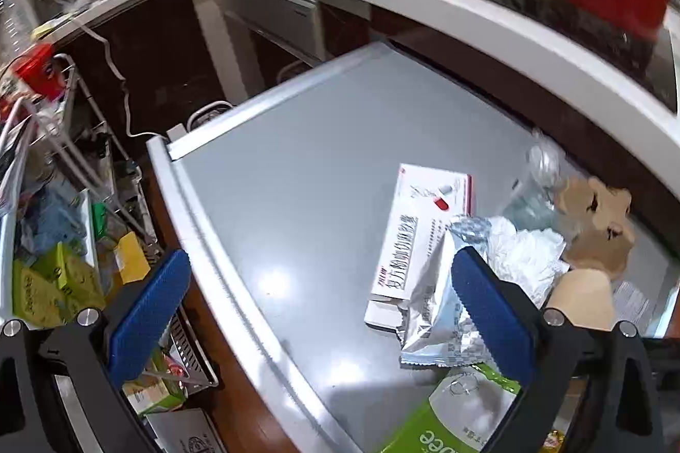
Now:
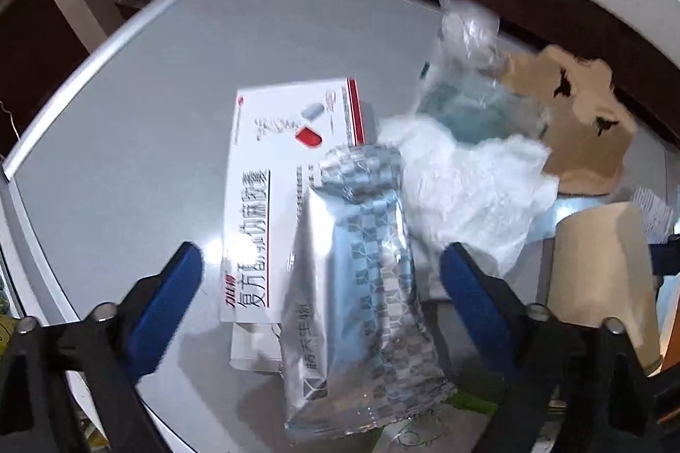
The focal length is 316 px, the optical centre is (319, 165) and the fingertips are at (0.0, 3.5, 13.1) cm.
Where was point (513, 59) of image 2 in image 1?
[569, 180]
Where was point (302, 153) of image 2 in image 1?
[437, 212]
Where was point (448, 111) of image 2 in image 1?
[519, 214]
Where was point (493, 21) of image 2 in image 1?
[560, 155]
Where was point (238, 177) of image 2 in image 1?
[398, 216]
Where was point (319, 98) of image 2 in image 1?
[450, 183]
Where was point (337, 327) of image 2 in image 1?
[443, 302]
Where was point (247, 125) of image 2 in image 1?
[406, 187]
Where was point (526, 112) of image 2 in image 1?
[564, 224]
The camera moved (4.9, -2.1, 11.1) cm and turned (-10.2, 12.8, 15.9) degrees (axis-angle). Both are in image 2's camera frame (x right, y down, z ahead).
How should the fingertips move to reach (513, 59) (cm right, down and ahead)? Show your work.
Same point in image 1: (569, 180)
Lens distortion: too large to triangulate
Estimated depth ≈ 18.7 cm
Right of the camera ≈ 13.9 cm
Down from the camera ≈ -7.7 cm
Offset = (right, down, depth) − fingertips = (13.9, -7.7, 18.7) − (0.0, 3.5, 13.1) = (13.9, -11.2, 5.6) cm
Would the fingertips close on that exact spot? no
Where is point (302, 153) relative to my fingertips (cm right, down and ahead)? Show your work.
Same point in image 1: (437, 212)
Lens distortion: too large to triangulate
Estimated depth ≈ 15.2 cm
Right of the camera = (x − centre x) × depth ÷ focal length = (302 − 319) × 15.2 ÷ 316 = -0.8 cm
Down from the camera = (y − centre y) × depth ÷ focal length = (153 − 165) × 15.2 ÷ 316 = -0.6 cm
Offset = (right, down, depth) − fingertips = (-0.8, -0.6, 15.2) − (0.0, 3.5, 13.1) = (-0.8, -4.1, 2.1) cm
Would the fingertips close on that exact spot? no
